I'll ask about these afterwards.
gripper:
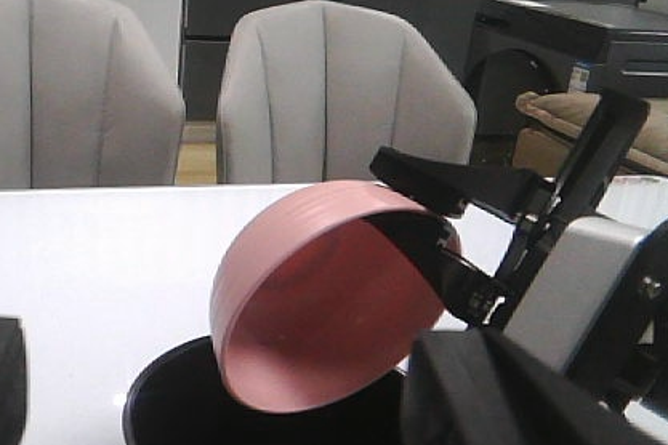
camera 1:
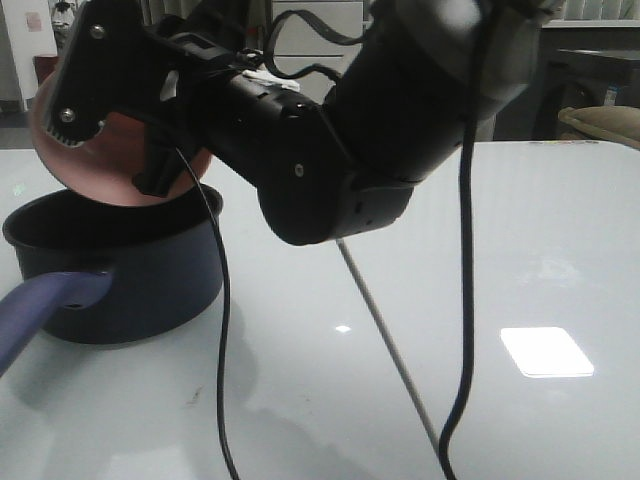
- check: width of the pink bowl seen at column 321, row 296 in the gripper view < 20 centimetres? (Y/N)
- Y.
